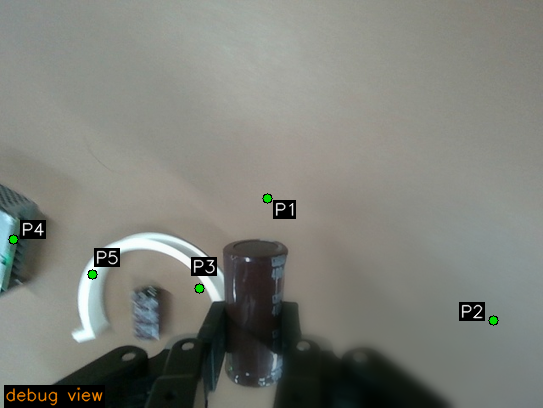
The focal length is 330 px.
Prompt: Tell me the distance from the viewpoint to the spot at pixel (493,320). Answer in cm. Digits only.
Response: 28.5

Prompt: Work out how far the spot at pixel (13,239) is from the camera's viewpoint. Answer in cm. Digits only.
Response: 32.3

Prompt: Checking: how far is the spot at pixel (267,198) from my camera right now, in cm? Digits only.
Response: 30.0

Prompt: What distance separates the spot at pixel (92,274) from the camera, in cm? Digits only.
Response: 33.0

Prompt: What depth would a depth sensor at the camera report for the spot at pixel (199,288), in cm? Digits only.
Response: 33.4

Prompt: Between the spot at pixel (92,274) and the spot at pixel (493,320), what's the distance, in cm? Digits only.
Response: 37.9

